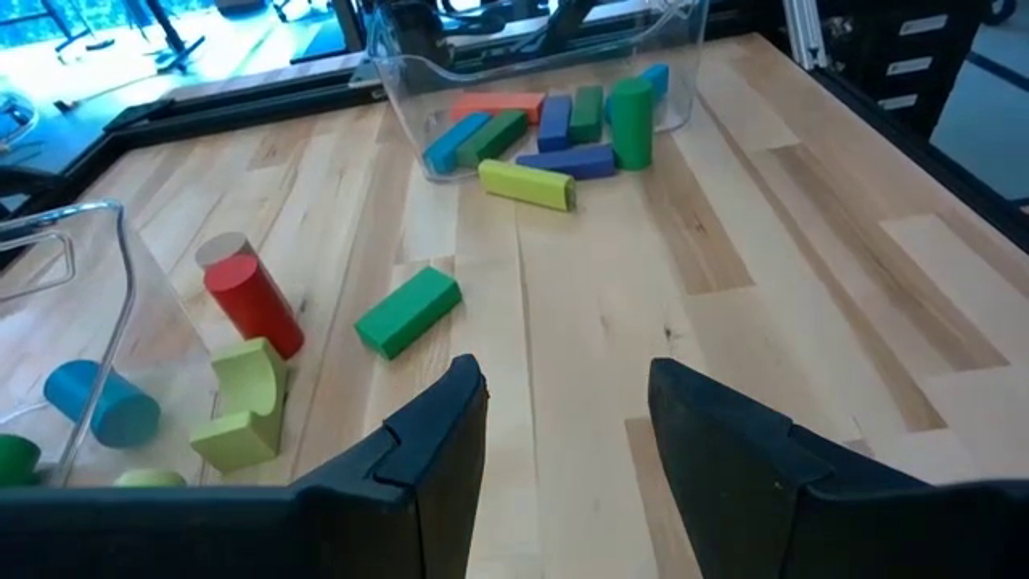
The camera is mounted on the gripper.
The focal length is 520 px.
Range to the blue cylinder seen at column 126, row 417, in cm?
26.9 cm.
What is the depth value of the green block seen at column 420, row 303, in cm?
30.7 cm.
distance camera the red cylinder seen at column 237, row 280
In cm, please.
27.7 cm.
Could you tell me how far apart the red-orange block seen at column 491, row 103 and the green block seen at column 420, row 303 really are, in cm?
20.4 cm.
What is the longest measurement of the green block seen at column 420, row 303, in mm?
63 mm.
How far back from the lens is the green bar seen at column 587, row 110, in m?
0.433 m.
